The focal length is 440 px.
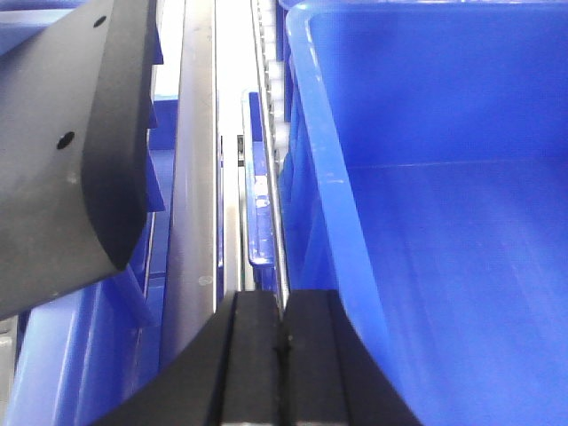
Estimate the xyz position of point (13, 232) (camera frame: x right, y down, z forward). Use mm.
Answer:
(-100, 15, 172)

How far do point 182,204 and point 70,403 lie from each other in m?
0.207

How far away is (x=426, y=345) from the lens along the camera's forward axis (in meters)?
0.318

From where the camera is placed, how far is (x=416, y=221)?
38.2cm

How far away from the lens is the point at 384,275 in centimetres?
34.9

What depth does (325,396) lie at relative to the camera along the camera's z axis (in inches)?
2.97

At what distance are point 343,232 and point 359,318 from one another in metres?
0.039

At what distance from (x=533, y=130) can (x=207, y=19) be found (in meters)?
0.379

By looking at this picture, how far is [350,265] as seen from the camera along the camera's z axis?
0.175 m

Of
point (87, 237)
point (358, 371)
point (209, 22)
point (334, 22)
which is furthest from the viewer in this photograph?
point (209, 22)

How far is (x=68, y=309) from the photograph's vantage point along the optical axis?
0.556 feet

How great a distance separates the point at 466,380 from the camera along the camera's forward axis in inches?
11.87

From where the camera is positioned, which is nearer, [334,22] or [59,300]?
[59,300]

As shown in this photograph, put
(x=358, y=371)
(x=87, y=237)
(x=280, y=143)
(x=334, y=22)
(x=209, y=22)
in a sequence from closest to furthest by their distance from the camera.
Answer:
1. (x=358, y=371)
2. (x=87, y=237)
3. (x=334, y=22)
4. (x=280, y=143)
5. (x=209, y=22)

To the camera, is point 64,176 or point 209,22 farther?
point 209,22

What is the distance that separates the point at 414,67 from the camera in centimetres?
33.3

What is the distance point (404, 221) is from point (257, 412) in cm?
32.9

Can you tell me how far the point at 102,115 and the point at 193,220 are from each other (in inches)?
6.35

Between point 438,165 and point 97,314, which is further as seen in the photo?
point 438,165

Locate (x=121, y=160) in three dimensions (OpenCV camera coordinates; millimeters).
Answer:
(-60, -13, 177)

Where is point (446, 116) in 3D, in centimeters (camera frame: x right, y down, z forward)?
(15.0, -6.6, 37.9)

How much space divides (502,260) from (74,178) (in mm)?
335

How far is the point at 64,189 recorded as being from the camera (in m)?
0.171
